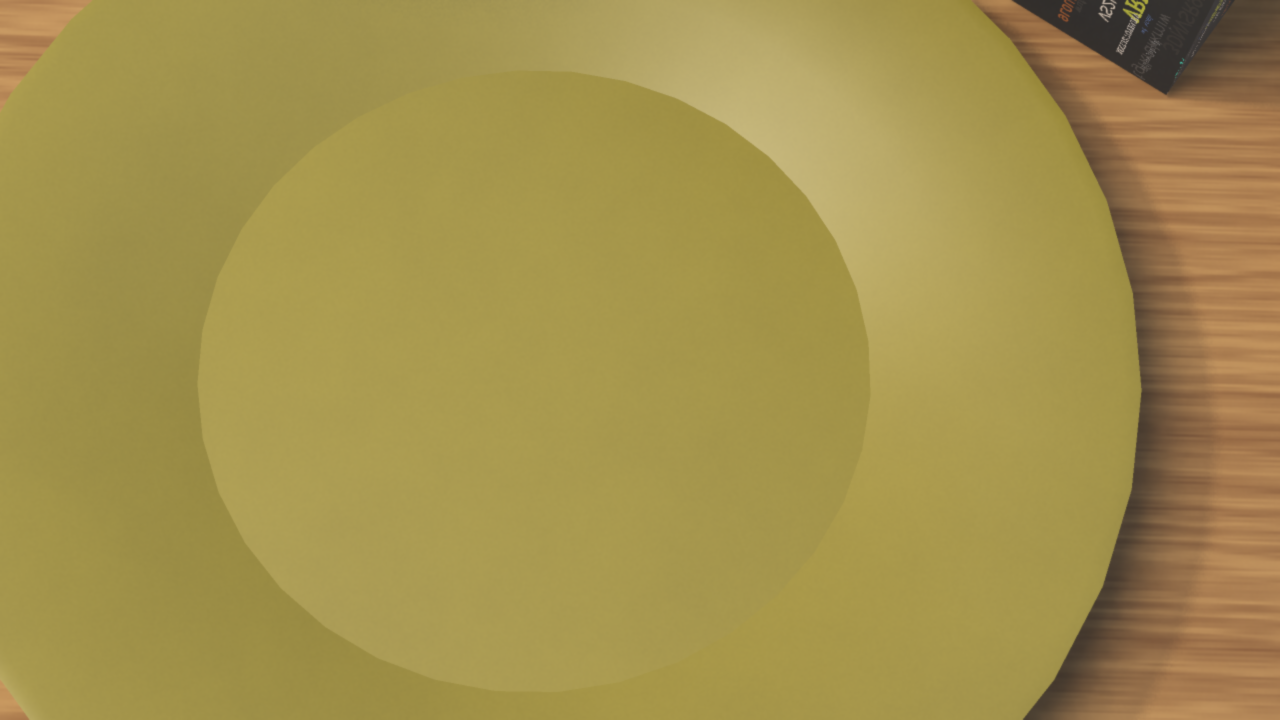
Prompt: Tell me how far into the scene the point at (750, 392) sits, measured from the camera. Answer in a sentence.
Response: As far as I can tell, the point at (750, 392) is 15.3 inches from the camera.

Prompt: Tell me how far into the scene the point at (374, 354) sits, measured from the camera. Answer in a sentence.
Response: As far as I can tell, the point at (374, 354) is 15.3 inches from the camera.

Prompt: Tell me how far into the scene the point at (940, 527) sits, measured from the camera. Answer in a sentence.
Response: As far as I can tell, the point at (940, 527) is 14.7 inches from the camera.

